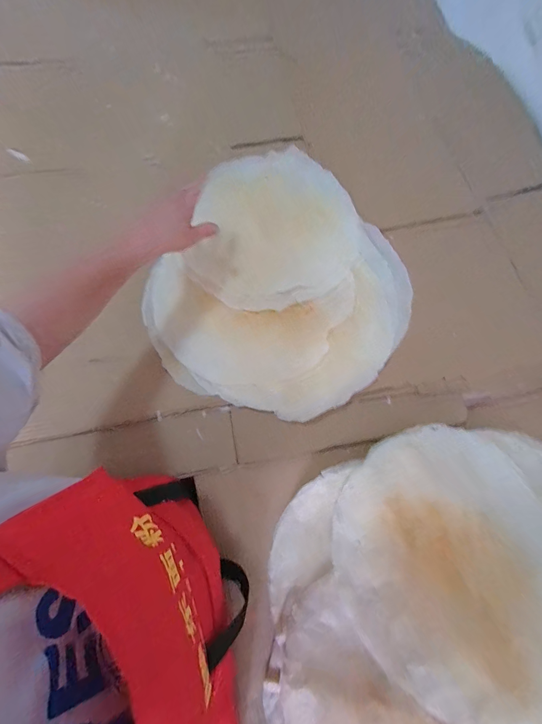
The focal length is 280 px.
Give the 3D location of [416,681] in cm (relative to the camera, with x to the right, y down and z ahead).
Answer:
(18.8, 41.2, 36.8)

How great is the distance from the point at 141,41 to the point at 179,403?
106.0 cm

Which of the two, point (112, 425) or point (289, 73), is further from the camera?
point (289, 73)

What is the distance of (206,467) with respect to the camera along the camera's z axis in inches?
18.12

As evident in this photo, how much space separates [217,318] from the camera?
1.637 feet

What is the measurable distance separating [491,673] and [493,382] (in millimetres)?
398

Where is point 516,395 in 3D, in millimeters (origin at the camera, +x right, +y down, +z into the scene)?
(430, 59, 498)

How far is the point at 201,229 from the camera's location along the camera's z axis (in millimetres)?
417

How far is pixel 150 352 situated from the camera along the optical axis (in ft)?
1.61

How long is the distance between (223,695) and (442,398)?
1.676ft

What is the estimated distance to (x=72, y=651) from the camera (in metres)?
0.18

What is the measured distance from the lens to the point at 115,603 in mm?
214

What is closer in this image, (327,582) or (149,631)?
(149,631)

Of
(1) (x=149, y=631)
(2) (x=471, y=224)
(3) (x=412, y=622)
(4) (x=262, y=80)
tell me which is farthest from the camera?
(4) (x=262, y=80)

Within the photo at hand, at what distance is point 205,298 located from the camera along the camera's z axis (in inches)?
19.58

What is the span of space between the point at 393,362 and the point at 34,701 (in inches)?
20.52

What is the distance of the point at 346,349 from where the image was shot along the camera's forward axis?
47.2cm

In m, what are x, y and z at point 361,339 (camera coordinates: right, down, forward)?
(0.152, -0.038, 0.476)

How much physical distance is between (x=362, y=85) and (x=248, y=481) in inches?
41.28

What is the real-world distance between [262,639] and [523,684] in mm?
335

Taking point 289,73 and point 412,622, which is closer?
point 412,622

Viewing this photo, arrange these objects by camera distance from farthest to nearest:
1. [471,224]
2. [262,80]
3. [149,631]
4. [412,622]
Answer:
1. [262,80]
2. [471,224]
3. [412,622]
4. [149,631]

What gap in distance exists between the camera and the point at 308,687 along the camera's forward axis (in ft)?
1.27
